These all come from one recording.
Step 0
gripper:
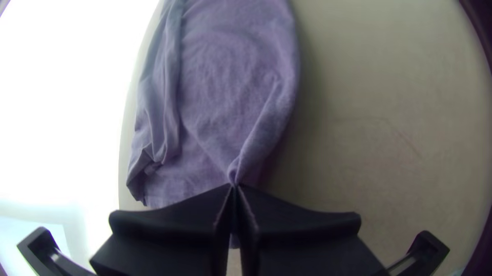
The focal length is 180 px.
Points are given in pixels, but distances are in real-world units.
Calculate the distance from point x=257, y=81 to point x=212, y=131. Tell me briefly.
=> Between point x=257, y=81 and point x=212, y=131, the distance is 0.060 m.
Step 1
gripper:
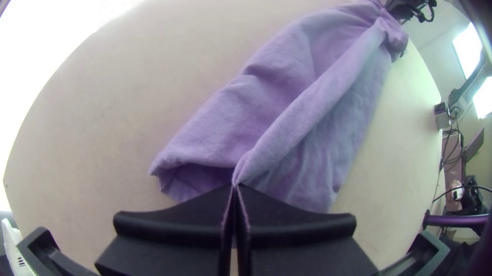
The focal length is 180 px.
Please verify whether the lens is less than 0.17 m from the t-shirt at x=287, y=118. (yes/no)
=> yes
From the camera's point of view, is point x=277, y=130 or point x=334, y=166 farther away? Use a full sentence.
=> Comparing point x=334, y=166 with point x=277, y=130, the object at greater depth is point x=334, y=166.
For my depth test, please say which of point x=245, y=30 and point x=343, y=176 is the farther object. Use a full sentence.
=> Of point x=245, y=30 and point x=343, y=176, the one with the larger depth is point x=245, y=30.
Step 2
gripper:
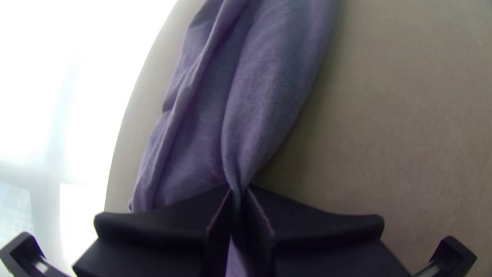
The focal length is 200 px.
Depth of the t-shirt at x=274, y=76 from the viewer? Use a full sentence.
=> The estimated depth of the t-shirt at x=274, y=76 from the camera is 0.101 m.
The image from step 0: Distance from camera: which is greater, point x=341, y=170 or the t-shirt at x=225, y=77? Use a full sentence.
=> Out of point x=341, y=170 and the t-shirt at x=225, y=77, the one further from the camera is the t-shirt at x=225, y=77.
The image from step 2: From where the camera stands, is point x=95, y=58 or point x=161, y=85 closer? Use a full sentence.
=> Between point x=95, y=58 and point x=161, y=85, the one that comes first in depth is point x=161, y=85.
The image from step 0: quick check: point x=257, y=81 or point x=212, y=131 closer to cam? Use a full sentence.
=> Between point x=257, y=81 and point x=212, y=131, the one that comes first in depth is point x=257, y=81.
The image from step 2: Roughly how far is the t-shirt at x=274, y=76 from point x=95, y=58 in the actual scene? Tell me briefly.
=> The t-shirt at x=274, y=76 and point x=95, y=58 are 0.512 m apart.
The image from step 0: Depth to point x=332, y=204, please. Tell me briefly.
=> In camera coordinates, point x=332, y=204 has a depth of 0.094 m.
